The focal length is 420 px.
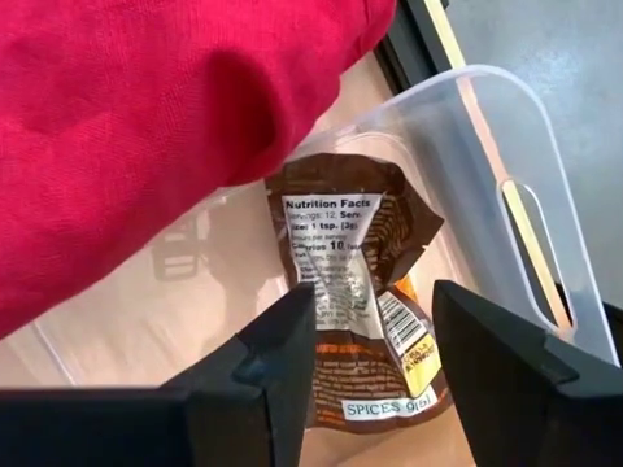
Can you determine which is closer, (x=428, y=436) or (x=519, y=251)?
(x=519, y=251)

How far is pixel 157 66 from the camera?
0.083m

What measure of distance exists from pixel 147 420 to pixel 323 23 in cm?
10.1

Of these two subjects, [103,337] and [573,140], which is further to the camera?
[573,140]

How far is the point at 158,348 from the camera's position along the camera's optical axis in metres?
0.186

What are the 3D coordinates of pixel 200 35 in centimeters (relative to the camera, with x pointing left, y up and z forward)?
(2.1, 3.8, 8.2)

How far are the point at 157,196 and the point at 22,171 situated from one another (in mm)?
25

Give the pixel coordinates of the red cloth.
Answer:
(110, 117)

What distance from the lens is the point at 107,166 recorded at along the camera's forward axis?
0.275 feet

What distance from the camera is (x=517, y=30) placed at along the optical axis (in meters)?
1.038

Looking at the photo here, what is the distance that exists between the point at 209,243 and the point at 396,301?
0.084 meters

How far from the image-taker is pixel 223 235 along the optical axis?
0.184 m

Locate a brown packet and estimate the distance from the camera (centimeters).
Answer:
(351, 299), 17.4 centimeters

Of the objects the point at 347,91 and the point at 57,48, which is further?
the point at 347,91

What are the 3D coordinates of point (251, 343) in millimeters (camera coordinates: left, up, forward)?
(10, -19, 74)

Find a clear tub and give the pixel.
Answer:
[526, 195]

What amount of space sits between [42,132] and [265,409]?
68 mm

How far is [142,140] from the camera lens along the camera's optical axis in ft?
0.275

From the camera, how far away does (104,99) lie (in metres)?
0.084

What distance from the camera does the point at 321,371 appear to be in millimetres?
184
